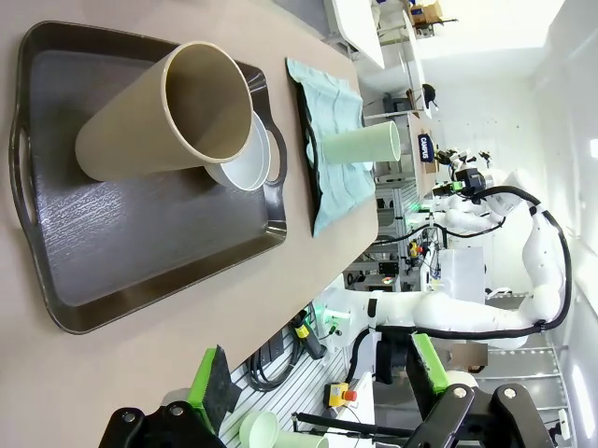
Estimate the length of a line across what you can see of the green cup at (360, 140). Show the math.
True span ≈ 7.1 cm
Endpoints: (360, 129), (362, 162)
Span in the image = √((362 - 360)² + (162 - 129)²) = 33 px
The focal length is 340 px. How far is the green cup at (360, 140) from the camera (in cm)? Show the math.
Depth = focal length · true span / span in the image = 340 · 7.1 / 33 = 73.2 cm
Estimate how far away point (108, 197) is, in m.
0.301
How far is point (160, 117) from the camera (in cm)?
18.1
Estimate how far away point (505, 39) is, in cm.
305.9
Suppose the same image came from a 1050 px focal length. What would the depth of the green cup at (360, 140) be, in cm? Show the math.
Depth = focal length · true span / span in the image = 1050 · 7.1 / 33 = 225.9 cm
